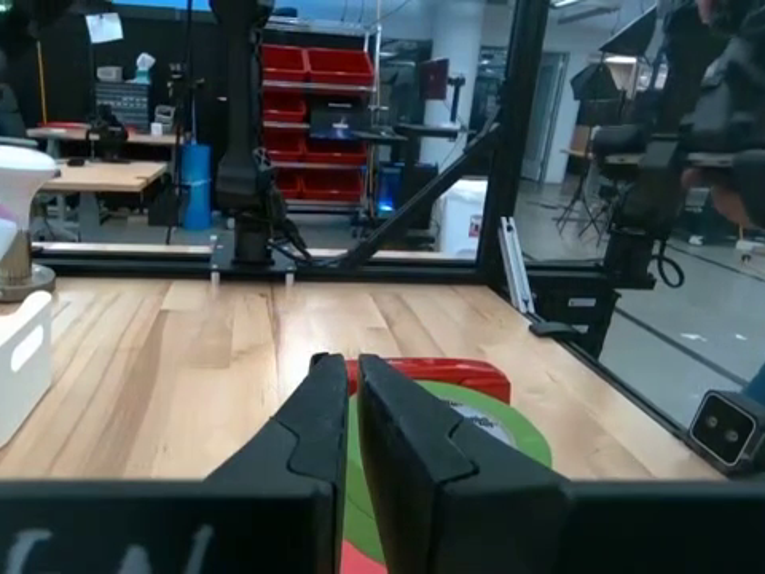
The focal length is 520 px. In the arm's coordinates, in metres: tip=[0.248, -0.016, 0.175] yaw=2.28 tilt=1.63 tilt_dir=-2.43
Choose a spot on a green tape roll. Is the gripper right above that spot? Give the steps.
Green tape roll: at (502, 421)
Spot straight below the gripper: below the image
Error right in the image ≈ 0.112 m
Error up in the image ≈ 0.173 m
Image right, in the arm's axes = (cos(yaw), sin(yaw)) = (cos(2.28), sin(2.28)) = (-0.651, 0.759)
Image up, in the arm's axes = (-sin(yaw), cos(yaw)) = (-0.759, -0.651)
Move = error right * image right + error up * image up = 0.112 * (-0.651, 0.759) + 0.173 * (-0.759, -0.651) = (-0.204, -0.028) m
Target = tip + move = (0.248, -0.016) + (-0.204, -0.028) = (0.044, -0.044) m
Distance to move = sqrt((-0.204)^2 + (-0.028)^2) = 0.206 m
Lined up (within 0.02 m)? 0.206 >= 0.02, so no
